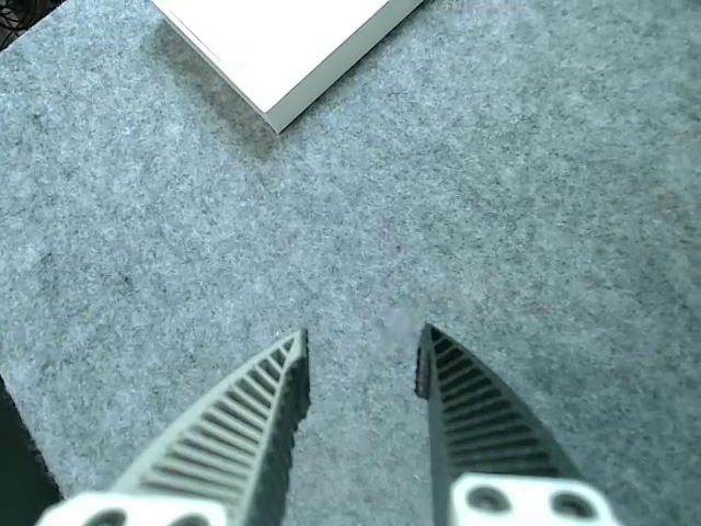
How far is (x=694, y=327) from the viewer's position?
19.7 centimetres

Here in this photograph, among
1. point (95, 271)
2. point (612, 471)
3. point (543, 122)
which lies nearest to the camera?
point (612, 471)

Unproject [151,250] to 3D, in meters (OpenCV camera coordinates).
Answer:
(-0.096, -0.007, 0.241)

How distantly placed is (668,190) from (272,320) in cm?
17.9

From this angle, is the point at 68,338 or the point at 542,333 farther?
the point at 68,338

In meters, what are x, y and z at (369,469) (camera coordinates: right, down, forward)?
(0.009, 0.085, 0.206)

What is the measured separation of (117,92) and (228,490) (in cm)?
24.4

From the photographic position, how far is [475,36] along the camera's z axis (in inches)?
9.27

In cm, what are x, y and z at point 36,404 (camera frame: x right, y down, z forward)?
(-14.7, 6.6, 23.4)

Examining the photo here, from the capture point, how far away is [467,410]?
0.10 meters

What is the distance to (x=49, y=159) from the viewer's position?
0.26 m

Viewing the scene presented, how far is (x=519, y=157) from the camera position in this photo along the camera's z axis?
0.725 ft

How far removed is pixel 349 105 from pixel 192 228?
9.7cm

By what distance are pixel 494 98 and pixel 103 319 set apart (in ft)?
0.69

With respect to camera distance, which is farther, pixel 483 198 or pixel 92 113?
pixel 92 113

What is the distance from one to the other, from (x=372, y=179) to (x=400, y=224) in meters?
0.03

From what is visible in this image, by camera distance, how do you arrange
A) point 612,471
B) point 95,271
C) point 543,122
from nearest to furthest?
point 612,471 → point 543,122 → point 95,271

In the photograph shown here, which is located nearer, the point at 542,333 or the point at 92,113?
the point at 542,333

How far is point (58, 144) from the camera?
0.26m

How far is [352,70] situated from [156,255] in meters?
0.13

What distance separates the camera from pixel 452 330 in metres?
0.21

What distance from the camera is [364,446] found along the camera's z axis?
20.8 centimetres

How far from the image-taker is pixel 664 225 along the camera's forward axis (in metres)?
0.20
